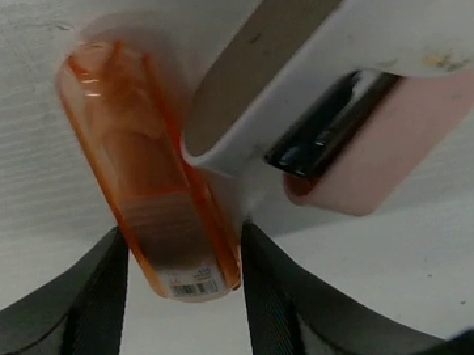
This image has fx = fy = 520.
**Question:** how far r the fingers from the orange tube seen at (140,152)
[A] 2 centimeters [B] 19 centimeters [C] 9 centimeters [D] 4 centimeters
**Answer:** [D] 4 centimeters

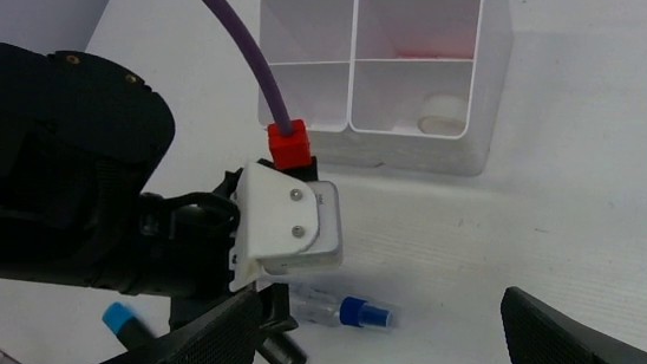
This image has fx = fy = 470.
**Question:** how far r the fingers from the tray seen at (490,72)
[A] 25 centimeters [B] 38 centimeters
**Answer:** [A] 25 centimeters

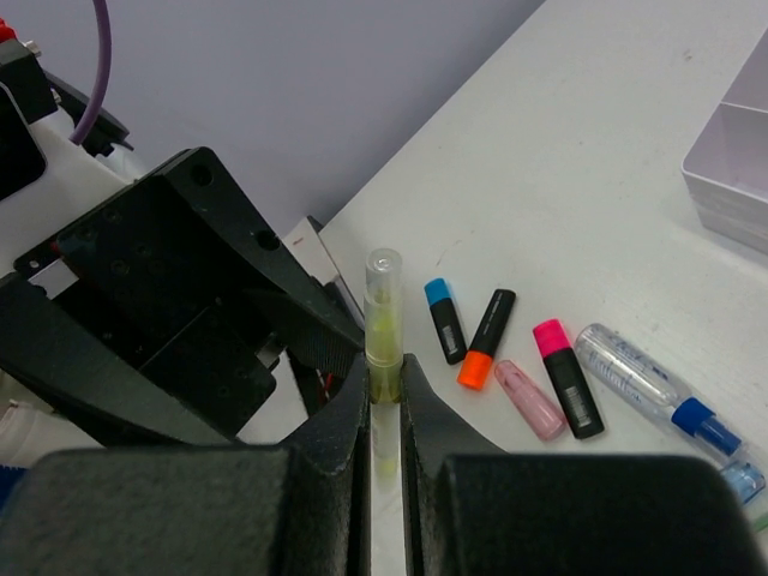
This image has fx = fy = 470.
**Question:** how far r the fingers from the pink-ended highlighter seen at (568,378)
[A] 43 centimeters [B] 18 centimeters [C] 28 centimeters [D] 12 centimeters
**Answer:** [C] 28 centimeters

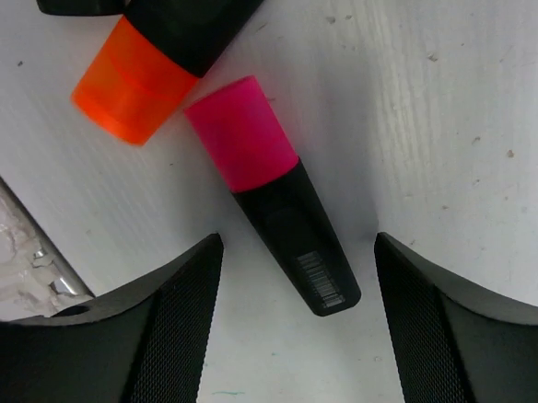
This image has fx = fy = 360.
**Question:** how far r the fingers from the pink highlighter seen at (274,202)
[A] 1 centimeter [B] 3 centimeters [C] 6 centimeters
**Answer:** [B] 3 centimeters

